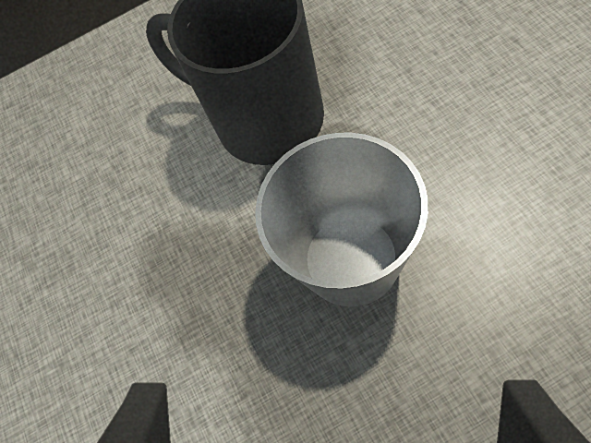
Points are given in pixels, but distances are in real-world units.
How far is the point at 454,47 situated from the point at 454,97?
43 millimetres

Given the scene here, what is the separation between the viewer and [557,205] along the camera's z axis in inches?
13.36

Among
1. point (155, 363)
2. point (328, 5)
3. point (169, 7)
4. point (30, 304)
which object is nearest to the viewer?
point (155, 363)

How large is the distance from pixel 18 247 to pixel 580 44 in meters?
0.41

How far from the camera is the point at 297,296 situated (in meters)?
0.34

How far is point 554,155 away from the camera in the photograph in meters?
0.35

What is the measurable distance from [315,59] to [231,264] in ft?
0.55

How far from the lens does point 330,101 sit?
15.69 inches

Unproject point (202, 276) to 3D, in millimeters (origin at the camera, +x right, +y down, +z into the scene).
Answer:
(-59, 35, 359)

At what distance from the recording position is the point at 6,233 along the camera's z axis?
0.40 m

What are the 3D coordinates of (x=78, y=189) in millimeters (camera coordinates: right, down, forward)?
(-155, -23, 403)

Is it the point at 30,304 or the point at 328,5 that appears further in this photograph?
the point at 328,5

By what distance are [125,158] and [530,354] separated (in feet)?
0.97

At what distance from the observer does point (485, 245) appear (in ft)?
1.10

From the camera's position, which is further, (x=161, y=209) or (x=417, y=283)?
(x=161, y=209)

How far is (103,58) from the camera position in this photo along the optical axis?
1.486ft

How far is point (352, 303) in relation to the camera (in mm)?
317
